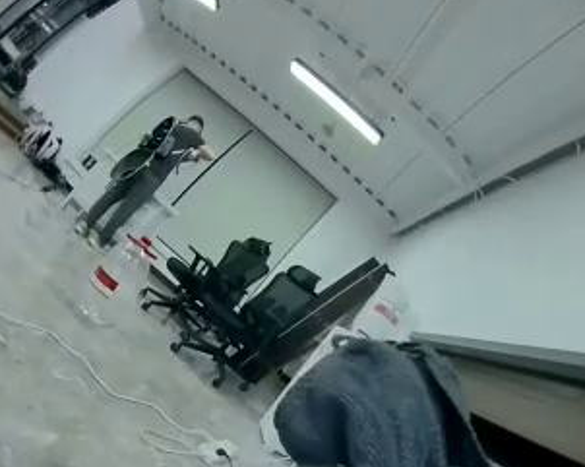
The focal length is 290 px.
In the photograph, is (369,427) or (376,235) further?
(376,235)

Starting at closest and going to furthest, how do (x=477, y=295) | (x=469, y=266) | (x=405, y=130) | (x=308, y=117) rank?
(x=477, y=295) < (x=469, y=266) < (x=405, y=130) < (x=308, y=117)

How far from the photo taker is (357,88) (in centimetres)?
270.9

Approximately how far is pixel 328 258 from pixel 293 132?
1.84 meters

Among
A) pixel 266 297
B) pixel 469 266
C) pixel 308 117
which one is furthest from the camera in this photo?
pixel 308 117

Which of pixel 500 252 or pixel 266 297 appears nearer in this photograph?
pixel 500 252

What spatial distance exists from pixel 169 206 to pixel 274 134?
5.929ft

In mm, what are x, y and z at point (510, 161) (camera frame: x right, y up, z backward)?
(1572, 661, -1871)

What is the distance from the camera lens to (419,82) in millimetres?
2306

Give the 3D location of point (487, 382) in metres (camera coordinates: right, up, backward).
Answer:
(0.155, -0.116, -0.177)

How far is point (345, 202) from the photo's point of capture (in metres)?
4.17

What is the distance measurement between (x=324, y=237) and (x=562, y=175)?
2.98 metres

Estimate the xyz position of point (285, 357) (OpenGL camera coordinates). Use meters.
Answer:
(-0.099, -1.050, -2.414)

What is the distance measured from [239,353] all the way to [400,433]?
8.146 feet

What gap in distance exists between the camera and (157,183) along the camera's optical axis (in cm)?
292.1

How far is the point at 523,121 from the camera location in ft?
5.67

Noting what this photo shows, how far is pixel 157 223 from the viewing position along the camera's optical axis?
3.24 metres

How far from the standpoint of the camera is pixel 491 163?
220.9 centimetres

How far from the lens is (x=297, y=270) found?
2510 millimetres

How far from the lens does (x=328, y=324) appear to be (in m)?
2.53

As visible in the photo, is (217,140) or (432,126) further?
(217,140)

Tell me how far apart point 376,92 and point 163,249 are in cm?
305.1

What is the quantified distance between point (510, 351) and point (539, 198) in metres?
1.74
